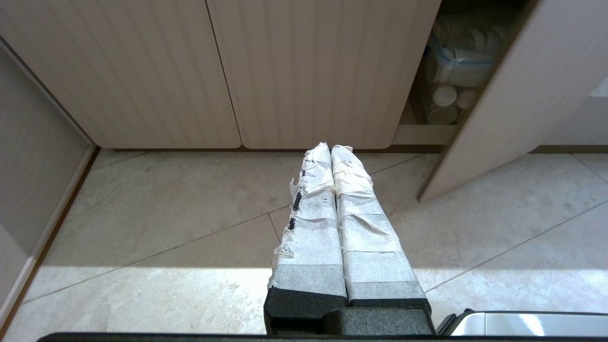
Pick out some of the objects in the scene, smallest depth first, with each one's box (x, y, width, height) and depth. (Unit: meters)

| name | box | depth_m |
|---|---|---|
| beige wooden cabinet | [0, 0, 241, 149] | 0.681 |
| beige wooden cabinet | [208, 0, 232, 149] | 0.687 |
| beige wooden cabinet | [0, 48, 95, 278] | 0.771 |
| clear plastic container | [426, 7, 90, 80] | 0.773 |
| white cylindrical container | [430, 83, 28, 24] | 0.815 |
| beige wooden cabinet | [541, 93, 67, 53] | 0.836 |
| white cylindrical container | [425, 101, 33, 24] | 0.871 |

